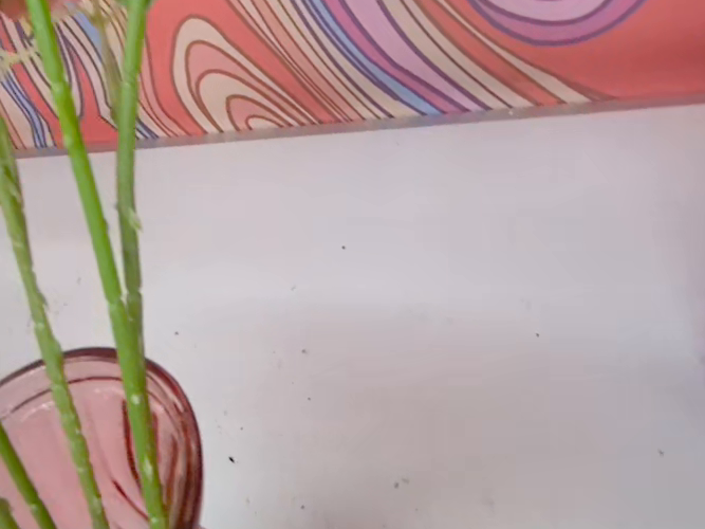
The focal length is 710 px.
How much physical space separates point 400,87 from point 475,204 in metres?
0.151

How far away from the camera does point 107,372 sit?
21.6 centimetres

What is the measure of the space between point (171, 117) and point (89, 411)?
52.6cm

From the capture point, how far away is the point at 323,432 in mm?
437

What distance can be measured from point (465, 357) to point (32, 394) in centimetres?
29.1

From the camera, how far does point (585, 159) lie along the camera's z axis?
54.4cm

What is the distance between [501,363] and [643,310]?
0.284 feet

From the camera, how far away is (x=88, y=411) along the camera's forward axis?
0.719 ft

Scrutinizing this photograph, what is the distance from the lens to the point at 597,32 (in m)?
0.572

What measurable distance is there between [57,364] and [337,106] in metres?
0.484

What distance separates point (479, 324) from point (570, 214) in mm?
106

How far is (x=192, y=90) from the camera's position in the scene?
26.57 inches

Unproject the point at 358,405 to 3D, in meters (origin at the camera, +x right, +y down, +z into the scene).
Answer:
(-0.001, 0.079, 0.446)

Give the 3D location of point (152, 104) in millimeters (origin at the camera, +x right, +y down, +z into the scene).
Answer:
(-209, -154, 695)

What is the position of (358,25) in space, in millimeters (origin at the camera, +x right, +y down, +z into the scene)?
(0, -192, 601)

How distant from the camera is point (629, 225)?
0.494 metres

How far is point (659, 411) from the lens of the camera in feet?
1.345

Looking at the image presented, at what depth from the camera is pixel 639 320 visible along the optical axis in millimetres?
448
